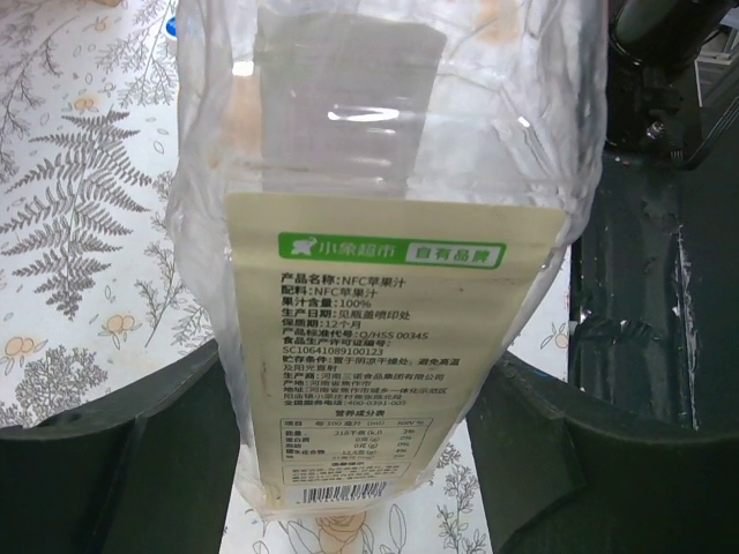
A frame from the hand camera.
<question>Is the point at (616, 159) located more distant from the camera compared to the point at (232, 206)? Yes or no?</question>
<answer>Yes.</answer>
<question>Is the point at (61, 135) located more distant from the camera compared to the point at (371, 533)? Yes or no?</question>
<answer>Yes.</answer>
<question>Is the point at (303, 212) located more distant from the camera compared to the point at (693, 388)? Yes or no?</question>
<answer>No.</answer>
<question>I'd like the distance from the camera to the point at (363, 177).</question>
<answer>Around 0.067 metres.</answer>
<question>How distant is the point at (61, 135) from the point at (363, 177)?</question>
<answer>Around 0.344 metres.</answer>
